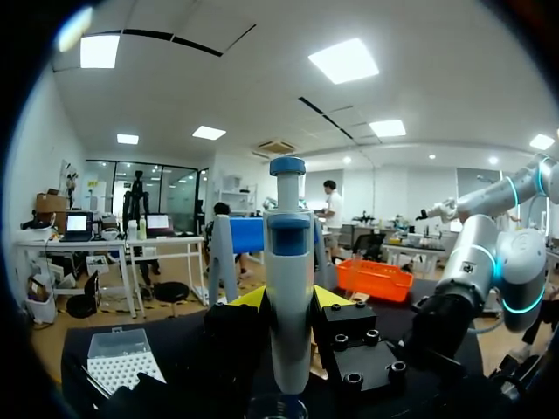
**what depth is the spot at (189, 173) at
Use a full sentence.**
The camera is separated from the spot at (189, 173) by 529.8 cm.

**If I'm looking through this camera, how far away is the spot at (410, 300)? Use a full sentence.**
The estimated depth of the spot at (410, 300) from the camera is 49.7 cm.

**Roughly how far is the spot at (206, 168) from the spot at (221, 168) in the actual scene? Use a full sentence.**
A straight line from the spot at (206, 168) to the spot at (221, 168) would be 74.4 cm long.

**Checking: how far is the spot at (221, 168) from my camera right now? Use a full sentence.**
The spot at (221, 168) appears at a camera distance of 476.4 cm.

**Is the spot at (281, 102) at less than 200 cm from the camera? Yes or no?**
No.

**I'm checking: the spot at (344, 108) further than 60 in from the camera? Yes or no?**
Yes.

